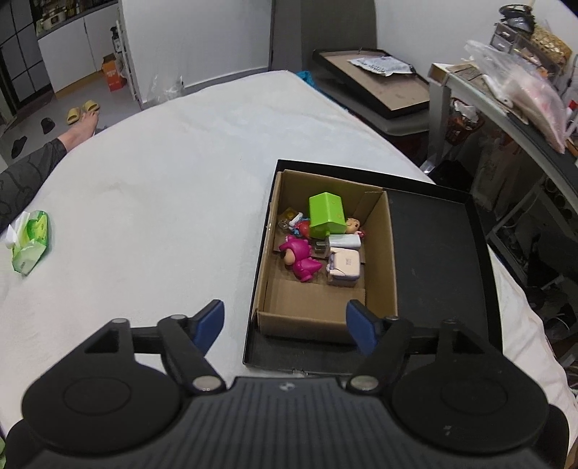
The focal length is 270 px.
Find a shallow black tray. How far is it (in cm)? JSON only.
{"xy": [434, 253], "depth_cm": 42.2}
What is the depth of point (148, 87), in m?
1.253
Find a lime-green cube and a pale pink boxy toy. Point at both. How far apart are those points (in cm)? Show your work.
Lime-green cube: at (325, 215), depth ≈ 34.6 cm
Pale pink boxy toy: at (344, 268), depth ≈ 34.2 cm
Offset across the image ≈ 7.2 cm
Depth offset = 34.6 - 34.2 = 0.4 cm
Total distance = sqrt(offset across the image^2 + depth offset^2) = sqrt(7.2^2 + 0.4^2) = 7.2 cm
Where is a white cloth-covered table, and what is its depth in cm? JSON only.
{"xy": [163, 202], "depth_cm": 44.1}
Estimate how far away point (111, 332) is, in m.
0.079
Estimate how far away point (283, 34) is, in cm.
131.0
